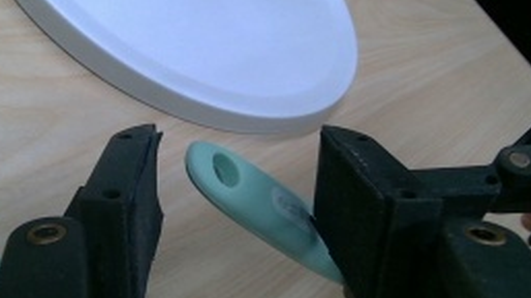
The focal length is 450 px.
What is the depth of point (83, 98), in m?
0.162
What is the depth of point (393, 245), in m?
0.079
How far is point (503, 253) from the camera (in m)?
0.067
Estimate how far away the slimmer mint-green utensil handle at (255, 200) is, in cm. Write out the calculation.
True size ~ 3.9 cm
Opposite edges: (188, 152), (327, 252)
Apparent size = sqrt((327 - 188)**2 + (252 - 152)**2) = 171 px
Depth = focal length * true size / apparent size = 450 * 3.9 / 171 = 10.3 cm
